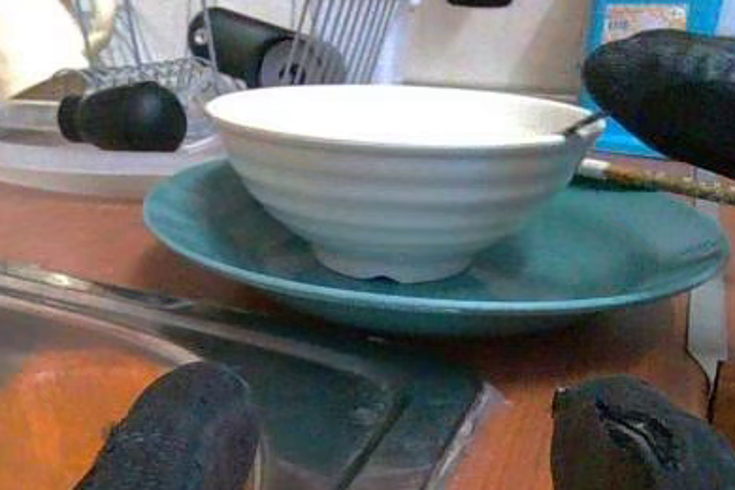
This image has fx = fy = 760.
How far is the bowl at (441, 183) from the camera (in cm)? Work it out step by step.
True size ≈ 12.1 cm
Endpoints: (245, 183), (566, 183)
Size in the image = 566 - 245 = 321 px
Distance = focal length · true size / size in the image = 760 · 12.1 / 321 = 28.6 cm
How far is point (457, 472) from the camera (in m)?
0.212
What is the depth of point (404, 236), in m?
0.283
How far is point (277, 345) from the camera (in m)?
0.269
